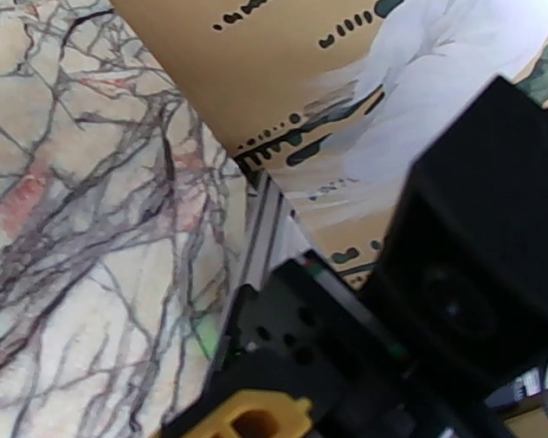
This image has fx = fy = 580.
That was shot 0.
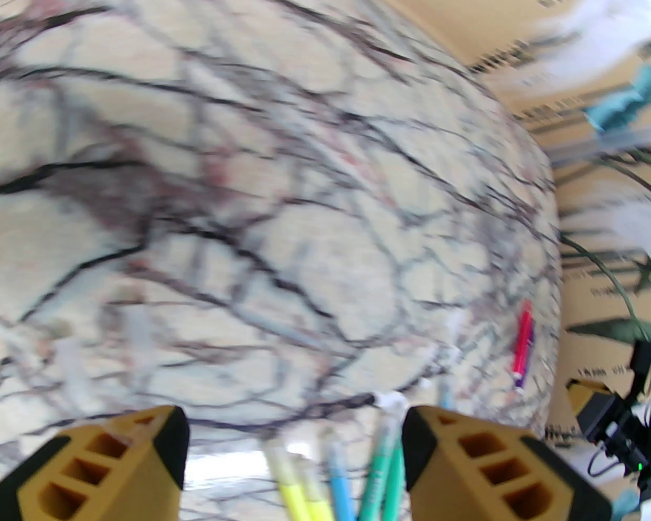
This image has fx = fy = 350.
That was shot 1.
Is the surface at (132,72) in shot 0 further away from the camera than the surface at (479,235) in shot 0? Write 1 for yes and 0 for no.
1
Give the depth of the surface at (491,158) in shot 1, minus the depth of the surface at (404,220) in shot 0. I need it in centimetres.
34.3
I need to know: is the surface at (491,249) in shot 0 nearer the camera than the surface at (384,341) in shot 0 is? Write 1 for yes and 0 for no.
1
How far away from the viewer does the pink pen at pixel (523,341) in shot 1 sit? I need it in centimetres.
45.2
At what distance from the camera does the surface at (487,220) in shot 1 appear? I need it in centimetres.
41.0
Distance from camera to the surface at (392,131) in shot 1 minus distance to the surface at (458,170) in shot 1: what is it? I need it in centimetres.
-6.9
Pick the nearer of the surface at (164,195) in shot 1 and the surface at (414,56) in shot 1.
surface at (164,195) in shot 1
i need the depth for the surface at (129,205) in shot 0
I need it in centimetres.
47.3
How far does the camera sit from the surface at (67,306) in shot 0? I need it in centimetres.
36.7
